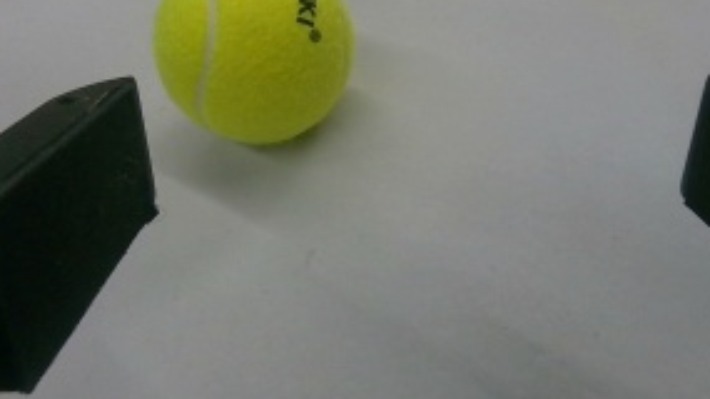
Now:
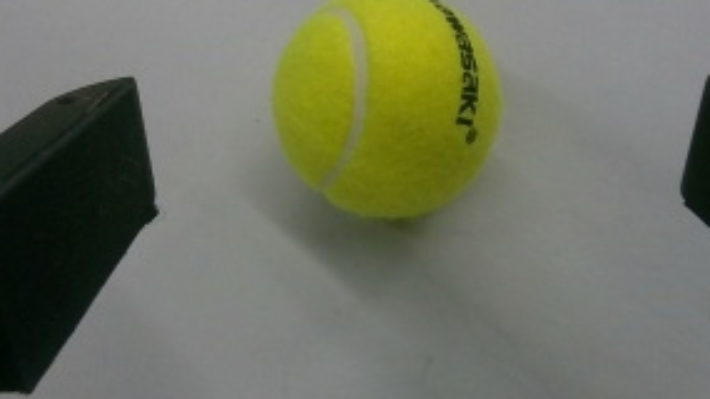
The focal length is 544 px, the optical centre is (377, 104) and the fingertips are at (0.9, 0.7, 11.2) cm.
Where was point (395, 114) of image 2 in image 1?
[240, 14]
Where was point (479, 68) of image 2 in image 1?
out of view
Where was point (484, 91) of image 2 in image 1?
[323, 2]
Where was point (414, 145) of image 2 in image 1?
[261, 40]
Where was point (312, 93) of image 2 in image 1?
[176, 16]
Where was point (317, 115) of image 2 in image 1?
[181, 33]
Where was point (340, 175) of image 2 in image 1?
[205, 83]
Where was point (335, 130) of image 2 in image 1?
[194, 40]
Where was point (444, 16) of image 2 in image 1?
out of view
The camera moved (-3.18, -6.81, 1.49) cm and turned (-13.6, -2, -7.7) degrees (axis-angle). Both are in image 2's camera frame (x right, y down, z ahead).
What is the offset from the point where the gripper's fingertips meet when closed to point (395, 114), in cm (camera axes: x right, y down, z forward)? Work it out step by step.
In image 1: (240, 14)
Lens distortion: small
With the camera's turn undone = (240, 14) rotated by (13.6, 2, 7.7) degrees = (274, -143)
Disparity in y = -143 − 114 = -257 px
Pixels from centre = -143 − 104 = -247 px
Depth = (focal length × move down − pixels from centre × move ahead) ÷ disparity = (544 × (-6.81) − (-247) × 1.49) ÷ (-257) = (-3704.64 − (-368.03)) ÷ (-257) = -3336.61 ÷ (-257) = 13.0 cm
Right of the camera = (x − centre x) × depth ÷ focal length = (395 − 377) × 13.0 ÷ 544 = 0.4 cm
Down from the camera = (y − centre y) × depth ÷ focal length = (114 − 104) × 13.0 ÷ 544 = 0.2 cm
Offset = (right, down, depth) − fingertips = (0.4, 0.2, 13.0) − (0.9, 0.7, 11.2) = (-0.5, -0.5, 1.8) cm
Is that point where the fingertips would close? no
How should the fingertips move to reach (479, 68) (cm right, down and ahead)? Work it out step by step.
In image 1: out of view, so can't triangulate
Depth by eye ≈ 13.9 cm
Right of the camera = (x − centre x) × depth ÷ focal length = (479 − 377) × 13.9 ÷ 544 = 2.6 cm
Down from the camera = (y − centre y) × depth ÷ focal length = (68 − 104) × 13.9 ÷ 544 = -0.9 cm
Offset = (right, down, depth) − fingertips = (2.6, -0.9, 13.9) − (0.9, 0.7, 11.2) = (1.7, -1.6, 2.7) cm
Is that point where the fingertips would close? no
